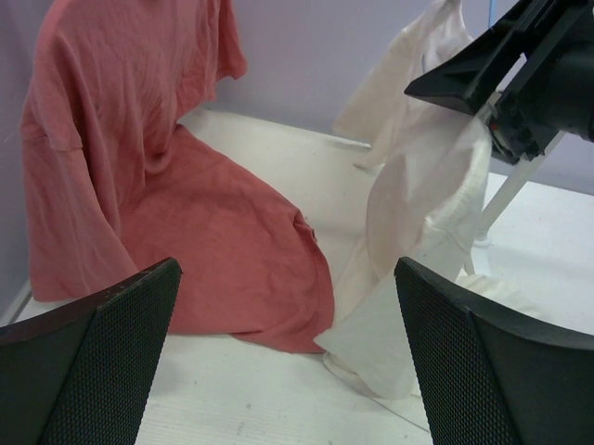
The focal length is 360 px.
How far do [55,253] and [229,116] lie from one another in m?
0.471

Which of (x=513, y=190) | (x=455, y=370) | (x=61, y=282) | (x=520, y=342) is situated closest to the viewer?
(x=520, y=342)

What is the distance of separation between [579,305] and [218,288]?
1.871 ft

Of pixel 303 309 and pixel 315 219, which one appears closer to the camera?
pixel 303 309

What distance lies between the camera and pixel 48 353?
0.073 meters

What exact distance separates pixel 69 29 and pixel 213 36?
37.4 cm

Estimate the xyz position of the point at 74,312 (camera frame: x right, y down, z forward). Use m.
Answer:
(-0.056, 0.021, 0.087)

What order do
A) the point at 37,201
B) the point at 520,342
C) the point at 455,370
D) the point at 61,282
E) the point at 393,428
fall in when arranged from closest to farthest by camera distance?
the point at 520,342 → the point at 455,370 → the point at 37,201 → the point at 61,282 → the point at 393,428

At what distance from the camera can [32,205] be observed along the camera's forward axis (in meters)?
0.273

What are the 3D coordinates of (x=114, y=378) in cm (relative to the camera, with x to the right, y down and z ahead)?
(-5.0, 4.1, 9.5)

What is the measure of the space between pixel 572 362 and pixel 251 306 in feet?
1.342

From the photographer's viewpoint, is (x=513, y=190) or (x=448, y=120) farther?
(x=513, y=190)

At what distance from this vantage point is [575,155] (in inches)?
30.35

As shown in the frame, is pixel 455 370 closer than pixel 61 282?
Yes

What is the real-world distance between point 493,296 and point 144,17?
1.792 ft

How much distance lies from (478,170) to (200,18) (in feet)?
1.360

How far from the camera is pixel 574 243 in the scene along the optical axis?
683mm

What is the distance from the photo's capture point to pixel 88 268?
276 mm

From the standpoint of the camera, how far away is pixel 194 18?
43.7 centimetres

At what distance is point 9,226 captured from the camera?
421 mm

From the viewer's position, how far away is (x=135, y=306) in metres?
0.106

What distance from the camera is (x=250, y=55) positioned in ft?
2.170

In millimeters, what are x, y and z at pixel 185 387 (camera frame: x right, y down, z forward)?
(-126, 172, 383)
